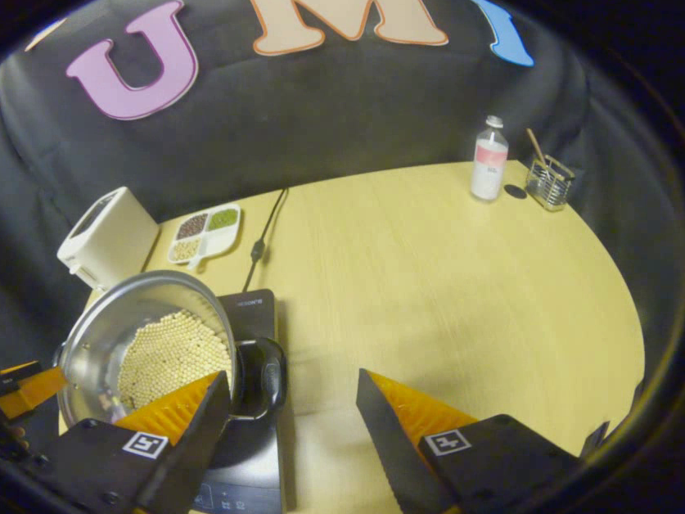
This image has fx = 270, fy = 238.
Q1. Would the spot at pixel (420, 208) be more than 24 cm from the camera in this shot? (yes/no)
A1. yes

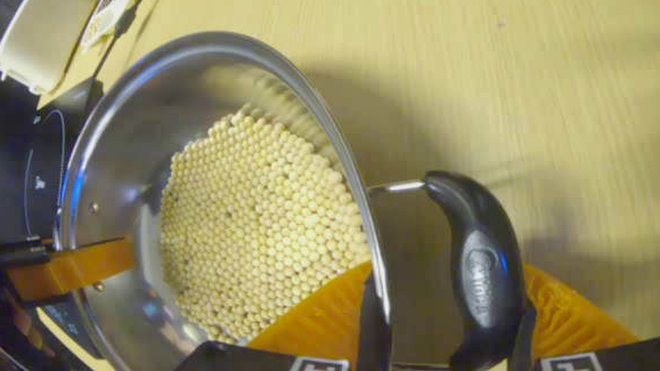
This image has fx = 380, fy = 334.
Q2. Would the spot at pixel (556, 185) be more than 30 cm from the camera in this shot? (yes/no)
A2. no

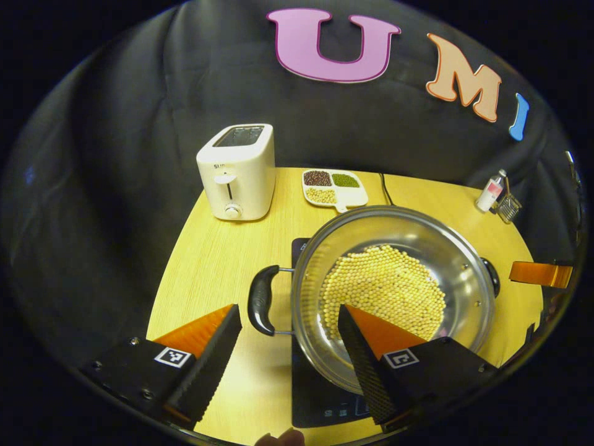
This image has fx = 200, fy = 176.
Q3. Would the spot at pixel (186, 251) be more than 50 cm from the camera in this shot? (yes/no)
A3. no

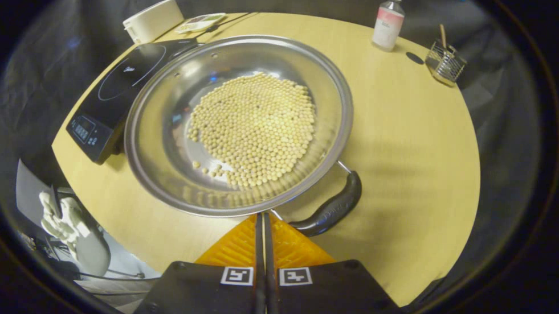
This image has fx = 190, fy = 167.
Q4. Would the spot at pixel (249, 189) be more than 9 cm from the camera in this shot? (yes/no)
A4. yes

